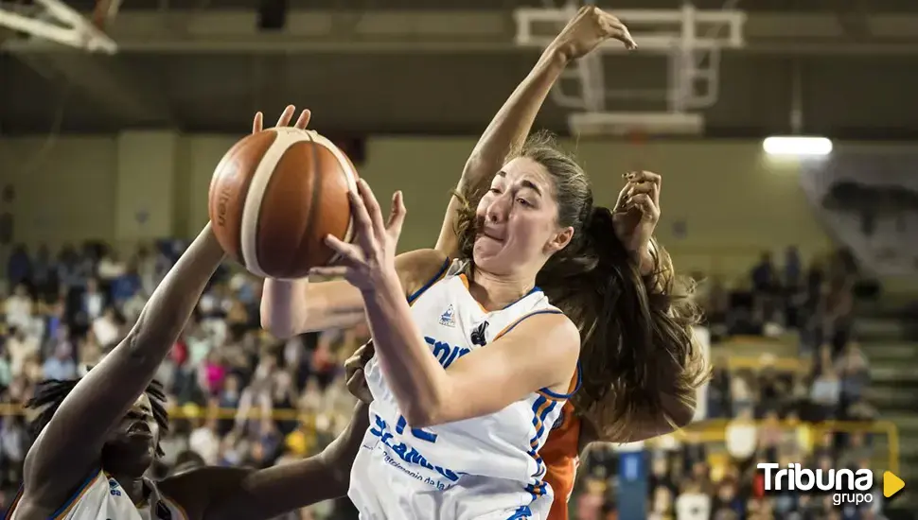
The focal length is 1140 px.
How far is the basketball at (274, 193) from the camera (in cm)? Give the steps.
Edges: (282, 126), (282, 278)
Real span ≈ 27.4 cm
Span in pixels = 278 − 126 = 152 px
Distance = focal length × real span / span in pixels = 1140 × 27.4 / 152 = 205.5 cm
